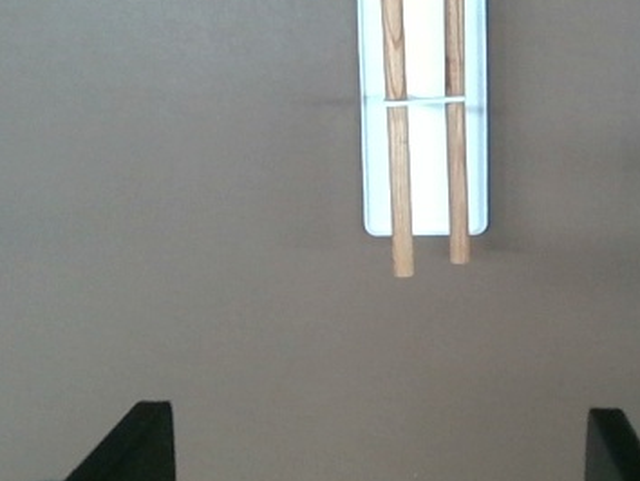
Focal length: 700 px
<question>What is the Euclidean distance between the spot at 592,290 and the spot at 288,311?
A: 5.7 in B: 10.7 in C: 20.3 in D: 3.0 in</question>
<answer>B</answer>
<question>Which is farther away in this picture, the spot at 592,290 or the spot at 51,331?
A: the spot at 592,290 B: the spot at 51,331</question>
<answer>B</answer>
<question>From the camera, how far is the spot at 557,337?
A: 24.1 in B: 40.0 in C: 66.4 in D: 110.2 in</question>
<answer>A</answer>
